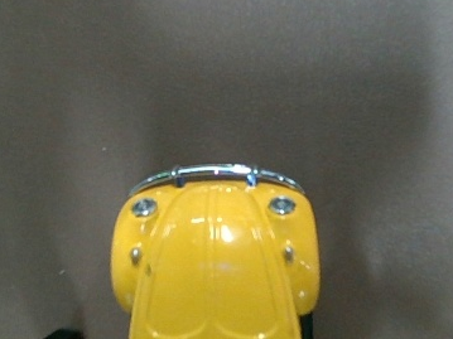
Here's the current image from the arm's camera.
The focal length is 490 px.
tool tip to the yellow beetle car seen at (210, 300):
0.07 m
